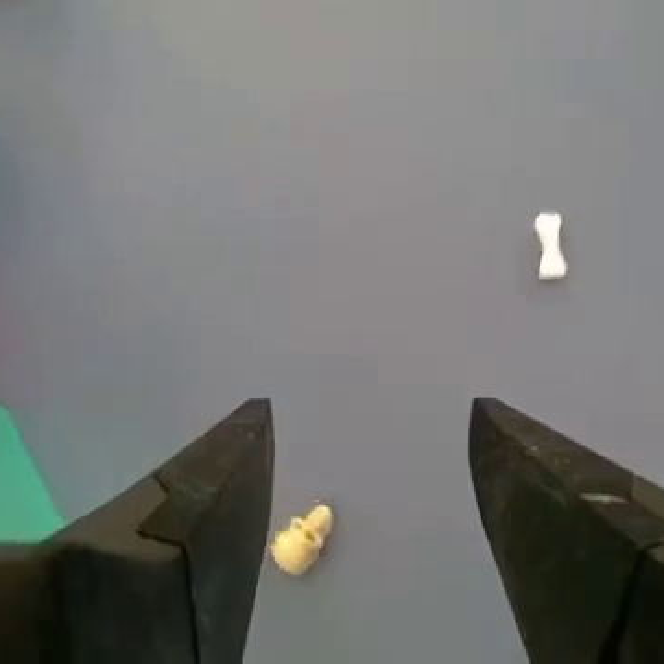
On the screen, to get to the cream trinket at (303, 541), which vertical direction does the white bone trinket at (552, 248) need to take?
down
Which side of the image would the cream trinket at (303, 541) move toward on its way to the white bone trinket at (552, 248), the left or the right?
right
